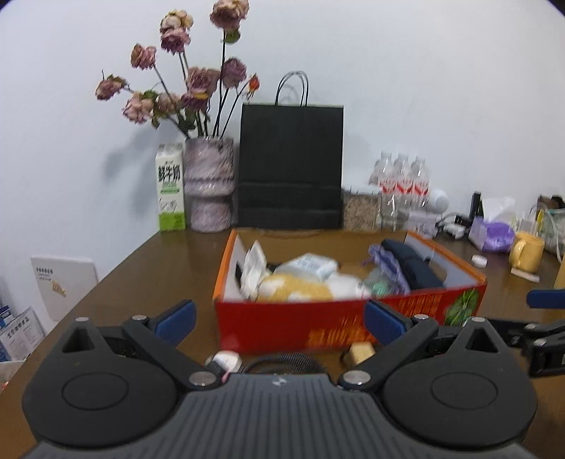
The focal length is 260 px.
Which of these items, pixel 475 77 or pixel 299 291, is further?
pixel 475 77

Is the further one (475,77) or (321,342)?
(475,77)

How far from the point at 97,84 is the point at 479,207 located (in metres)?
1.359

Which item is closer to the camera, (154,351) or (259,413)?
(259,413)

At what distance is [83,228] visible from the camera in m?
0.759

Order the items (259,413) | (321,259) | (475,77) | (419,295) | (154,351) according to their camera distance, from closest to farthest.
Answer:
(259,413), (154,351), (419,295), (321,259), (475,77)

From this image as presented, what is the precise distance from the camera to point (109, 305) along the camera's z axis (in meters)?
0.319

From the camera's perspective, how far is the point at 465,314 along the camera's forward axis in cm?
26.4

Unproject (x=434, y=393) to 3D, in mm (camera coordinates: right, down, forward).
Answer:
(36, 37, 46)

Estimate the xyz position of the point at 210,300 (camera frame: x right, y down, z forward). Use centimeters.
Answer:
(-9.9, 9.1, 35.8)

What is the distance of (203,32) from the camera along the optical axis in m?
0.590

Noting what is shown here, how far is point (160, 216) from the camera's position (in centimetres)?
65.0

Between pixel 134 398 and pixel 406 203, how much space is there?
0.777m

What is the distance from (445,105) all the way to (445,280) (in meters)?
0.674

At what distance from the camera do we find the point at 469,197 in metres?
0.769

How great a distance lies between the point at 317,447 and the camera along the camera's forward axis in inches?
1.47

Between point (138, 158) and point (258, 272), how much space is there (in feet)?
2.073

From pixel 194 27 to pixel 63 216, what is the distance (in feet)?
2.638

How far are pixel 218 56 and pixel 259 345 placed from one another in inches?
29.50

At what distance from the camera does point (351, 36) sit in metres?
0.606

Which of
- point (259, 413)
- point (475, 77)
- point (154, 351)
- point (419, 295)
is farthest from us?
point (475, 77)

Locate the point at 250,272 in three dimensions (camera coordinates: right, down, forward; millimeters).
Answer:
(-37, 45, 323)

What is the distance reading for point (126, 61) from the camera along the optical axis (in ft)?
1.963
